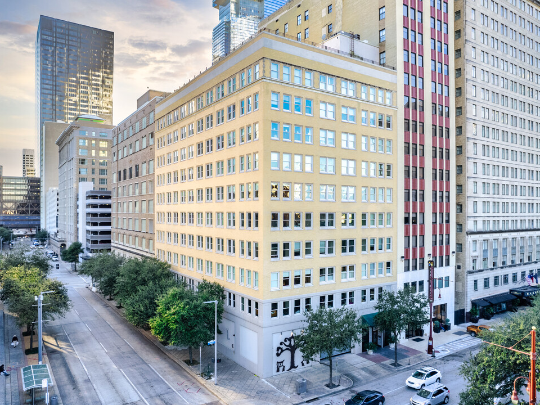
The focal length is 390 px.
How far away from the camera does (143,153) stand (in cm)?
7157

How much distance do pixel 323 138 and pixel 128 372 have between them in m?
31.2

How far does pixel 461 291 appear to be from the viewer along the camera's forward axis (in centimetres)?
5787

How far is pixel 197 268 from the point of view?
51.0 m

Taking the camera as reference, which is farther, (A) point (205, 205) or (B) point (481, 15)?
(B) point (481, 15)

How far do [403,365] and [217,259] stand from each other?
23.4 metres

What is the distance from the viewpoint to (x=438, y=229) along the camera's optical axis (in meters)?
53.6

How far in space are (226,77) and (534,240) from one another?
210ft

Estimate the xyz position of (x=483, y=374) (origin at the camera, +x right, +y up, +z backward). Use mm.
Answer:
(14237, -11459, -25643)

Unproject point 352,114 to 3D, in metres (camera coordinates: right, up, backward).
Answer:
(9.62, 10.27, -45.18)

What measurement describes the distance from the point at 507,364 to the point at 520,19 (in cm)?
6823

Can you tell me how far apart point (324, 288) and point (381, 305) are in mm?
6991

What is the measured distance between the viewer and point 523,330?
26.5 m

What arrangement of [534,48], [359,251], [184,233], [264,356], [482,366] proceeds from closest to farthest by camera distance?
1. [482,366]
2. [264,356]
3. [359,251]
4. [184,233]
5. [534,48]

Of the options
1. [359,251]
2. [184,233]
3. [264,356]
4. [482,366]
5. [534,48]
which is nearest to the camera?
[482,366]

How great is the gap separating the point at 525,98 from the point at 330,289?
5516 centimetres

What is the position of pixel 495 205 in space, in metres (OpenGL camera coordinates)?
(37.31, -0.41, -63.48)

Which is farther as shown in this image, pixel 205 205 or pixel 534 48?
pixel 534 48

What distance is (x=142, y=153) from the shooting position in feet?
237

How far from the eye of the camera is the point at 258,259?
3866cm

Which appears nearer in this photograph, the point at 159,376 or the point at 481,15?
the point at 159,376

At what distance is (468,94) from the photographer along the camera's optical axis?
58.8 meters

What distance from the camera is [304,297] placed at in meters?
40.3
